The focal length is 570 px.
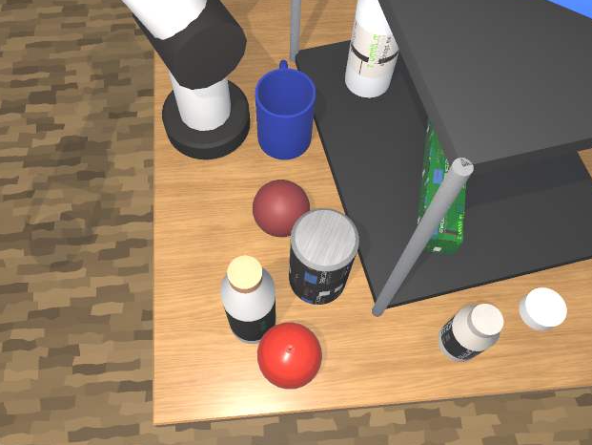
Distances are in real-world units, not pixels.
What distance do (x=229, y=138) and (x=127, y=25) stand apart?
1374mm

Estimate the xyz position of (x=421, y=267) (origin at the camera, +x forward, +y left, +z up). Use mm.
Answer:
(648, -142, -51)

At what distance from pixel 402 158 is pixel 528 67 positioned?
1.086 feet

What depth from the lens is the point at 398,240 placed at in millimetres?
661

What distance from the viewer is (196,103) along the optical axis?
0.642 meters

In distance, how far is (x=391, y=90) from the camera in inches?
29.48

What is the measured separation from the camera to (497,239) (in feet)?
2.184

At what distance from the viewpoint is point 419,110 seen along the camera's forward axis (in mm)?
737

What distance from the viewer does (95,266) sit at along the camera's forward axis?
1.506 meters

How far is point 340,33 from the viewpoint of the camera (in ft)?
2.646

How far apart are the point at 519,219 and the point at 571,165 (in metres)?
0.105

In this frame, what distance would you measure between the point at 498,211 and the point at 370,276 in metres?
0.176

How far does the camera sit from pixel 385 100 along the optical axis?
0.742 m

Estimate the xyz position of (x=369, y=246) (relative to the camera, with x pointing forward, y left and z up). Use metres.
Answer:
(0.657, -0.084, -0.028)

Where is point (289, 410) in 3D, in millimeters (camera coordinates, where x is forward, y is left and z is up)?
(596, 7, -196)

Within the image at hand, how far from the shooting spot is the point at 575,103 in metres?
0.366
